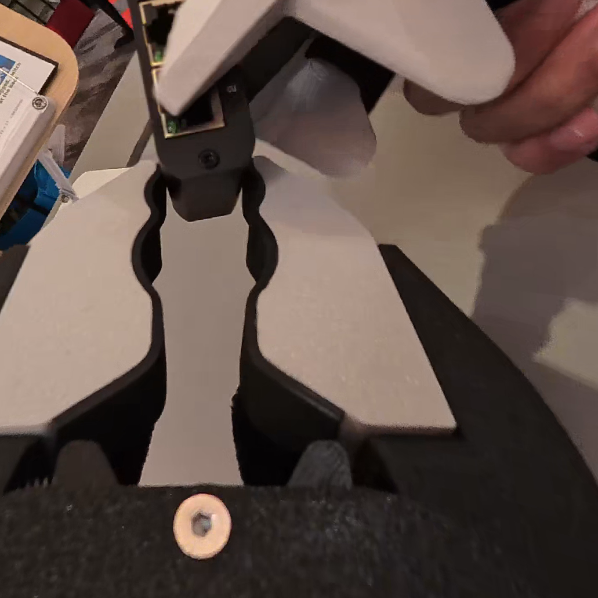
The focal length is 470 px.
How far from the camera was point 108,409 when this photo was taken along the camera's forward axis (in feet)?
0.22

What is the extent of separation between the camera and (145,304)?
0.258 feet

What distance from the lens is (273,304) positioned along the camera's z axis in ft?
0.27

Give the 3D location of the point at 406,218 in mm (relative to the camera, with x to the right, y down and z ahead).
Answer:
(55, -45, 263)

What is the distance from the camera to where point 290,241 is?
96 mm

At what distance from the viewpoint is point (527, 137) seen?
15.0cm

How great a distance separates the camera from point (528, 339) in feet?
0.70

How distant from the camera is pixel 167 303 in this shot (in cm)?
35.4

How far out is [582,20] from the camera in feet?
0.41

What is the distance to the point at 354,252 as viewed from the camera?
0.10 m

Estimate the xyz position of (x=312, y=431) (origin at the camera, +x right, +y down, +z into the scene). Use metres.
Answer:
(0.001, 0.018, 0.074)

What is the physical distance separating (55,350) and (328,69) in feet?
0.42

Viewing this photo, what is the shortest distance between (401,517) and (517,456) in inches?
0.81

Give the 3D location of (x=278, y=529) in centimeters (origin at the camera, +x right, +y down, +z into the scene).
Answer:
(-0.3, 2.3, 5.5)
